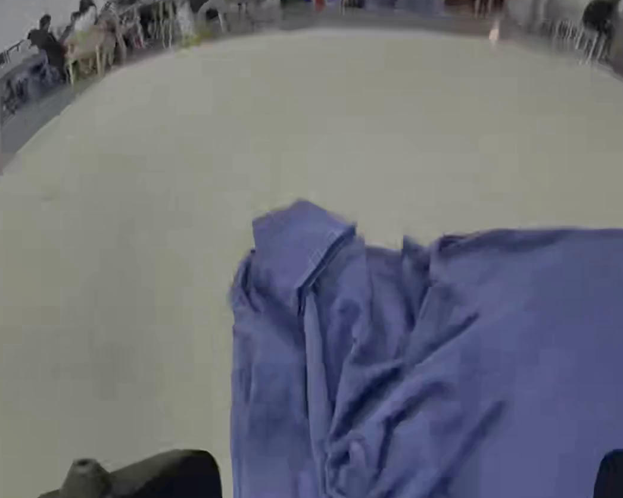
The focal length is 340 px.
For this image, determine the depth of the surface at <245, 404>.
222 mm

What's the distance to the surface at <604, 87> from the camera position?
694 mm

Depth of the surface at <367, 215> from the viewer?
339 mm

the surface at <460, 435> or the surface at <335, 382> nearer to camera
the surface at <460, 435>

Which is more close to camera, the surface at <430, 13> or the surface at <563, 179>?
the surface at <563, 179>

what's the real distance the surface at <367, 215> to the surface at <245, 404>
212 mm

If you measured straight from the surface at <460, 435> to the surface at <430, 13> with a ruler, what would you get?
6405 mm

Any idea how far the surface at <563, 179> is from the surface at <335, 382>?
394 mm

